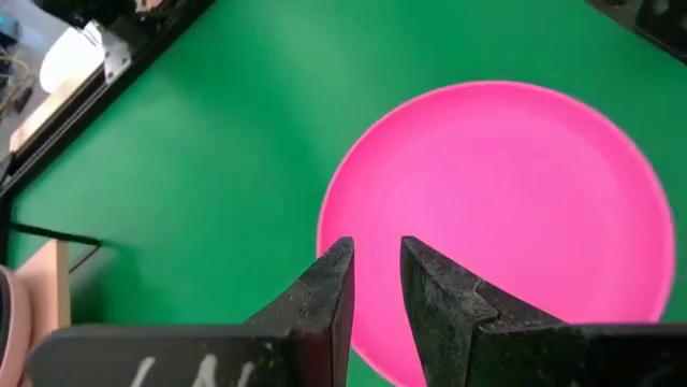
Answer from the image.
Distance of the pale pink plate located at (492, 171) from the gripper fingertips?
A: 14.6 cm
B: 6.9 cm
A
